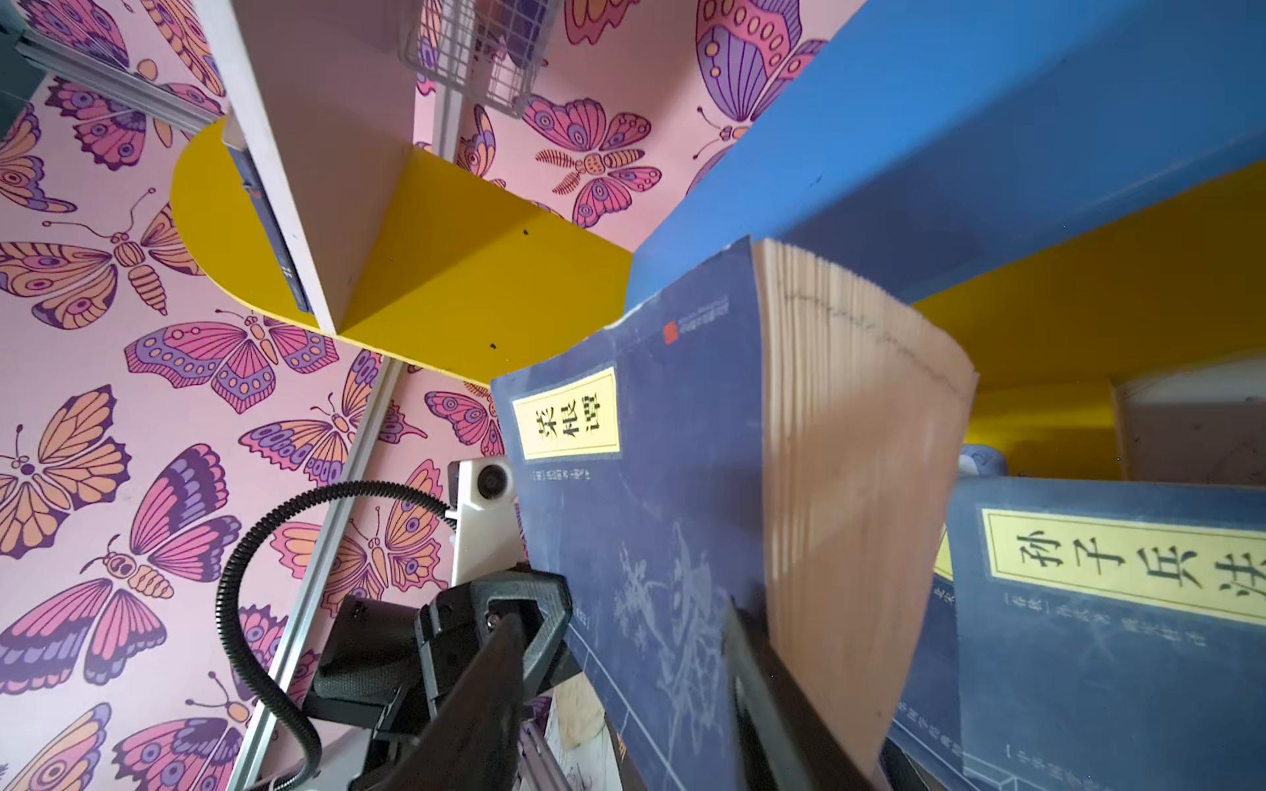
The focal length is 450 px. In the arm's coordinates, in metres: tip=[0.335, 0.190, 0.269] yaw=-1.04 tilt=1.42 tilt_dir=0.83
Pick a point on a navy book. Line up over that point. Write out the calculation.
Navy book: pixel (1110, 581)
Spot straight below the gripper: (1127, 725)
Offset right in the picture: about 0.026 m (measured in the arm's xy plane; from this camera angle, the point appears left of the landing spot)
Offset up in the picture: about 0.040 m
Picture right, in the arm's axes = (cos(yaw), sin(yaw)) = (cos(-1.04), sin(-1.04)) = (0.506, -0.862)
Picture up, in the arm's axes = (-sin(yaw), cos(yaw)) = (0.862, 0.506)
Move = offset right * picture right + offset up * picture up = 0.026 * (0.506, -0.862) + 0.040 * (0.862, 0.506) = (0.048, -0.002) m
Target = tip + move = (0.335, 0.190) + (0.048, -0.002) = (0.383, 0.188) m
Distance to move = sqrt(0.048^2 + (-0.002)^2) = 0.048 m
Lined up before the move (within 0.02 m)? 0.048 >= 0.02, so no
